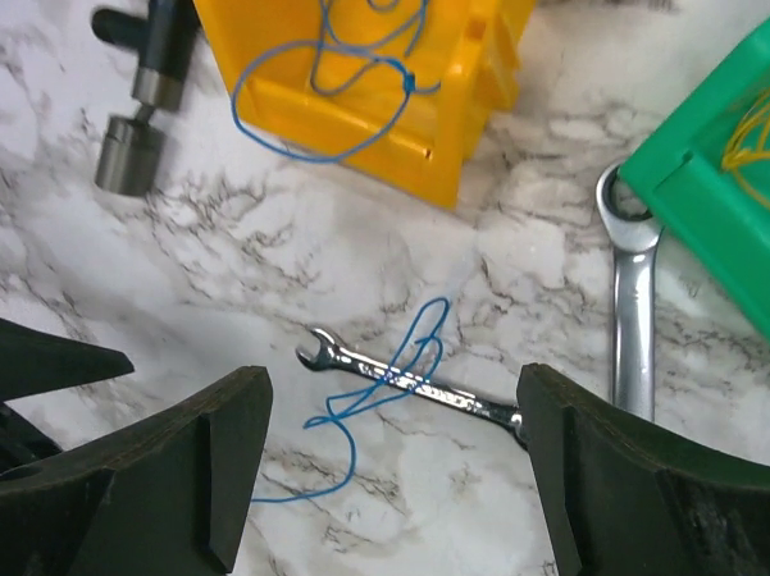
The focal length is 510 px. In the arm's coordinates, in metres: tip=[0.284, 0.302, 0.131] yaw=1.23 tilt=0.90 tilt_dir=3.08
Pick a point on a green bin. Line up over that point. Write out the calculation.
Green bin: at (692, 192)
Spot straight below the gripper: (472, 345)
Offset right in the image: about 0.090 m
Offset up in the image: about 0.060 m
Image right, in the arm's axes = (cos(yaw), sin(yaw)) = (cos(1.23), sin(1.23)) = (0.334, 0.942)
Image up, in the arm's axes = (-sin(yaw), cos(yaw)) = (-0.942, 0.334)
Move = offset right * image right + offset up * image up = 0.090 * (0.334, 0.942) + 0.060 * (-0.942, 0.334) = (-0.026, 0.105) m
Target = tip + move = (0.284, 0.302) + (-0.026, 0.105) = (0.258, 0.407) m
Distance to move = sqrt((-0.026)^2 + 0.105^2) = 0.108 m
Lined up already (within 0.02 m)? 0.108 >= 0.02, so no
